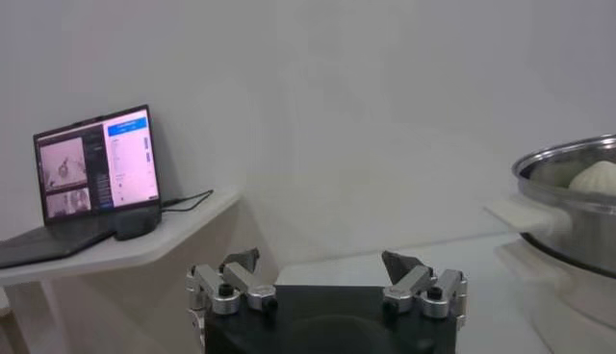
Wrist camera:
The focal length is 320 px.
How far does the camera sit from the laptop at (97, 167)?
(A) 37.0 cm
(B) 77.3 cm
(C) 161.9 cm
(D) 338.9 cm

(B) 77.3 cm

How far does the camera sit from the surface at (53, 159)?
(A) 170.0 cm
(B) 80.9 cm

(B) 80.9 cm

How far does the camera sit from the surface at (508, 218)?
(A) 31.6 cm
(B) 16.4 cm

(A) 31.6 cm

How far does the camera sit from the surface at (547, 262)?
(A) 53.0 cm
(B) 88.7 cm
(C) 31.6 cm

(C) 31.6 cm

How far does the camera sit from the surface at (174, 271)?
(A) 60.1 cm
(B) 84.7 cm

(B) 84.7 cm

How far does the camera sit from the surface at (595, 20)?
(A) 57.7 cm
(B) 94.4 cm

(A) 57.7 cm

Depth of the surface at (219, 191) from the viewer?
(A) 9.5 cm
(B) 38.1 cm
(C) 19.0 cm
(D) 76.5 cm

(D) 76.5 cm

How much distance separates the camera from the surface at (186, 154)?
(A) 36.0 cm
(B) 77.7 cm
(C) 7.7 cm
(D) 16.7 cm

(B) 77.7 cm

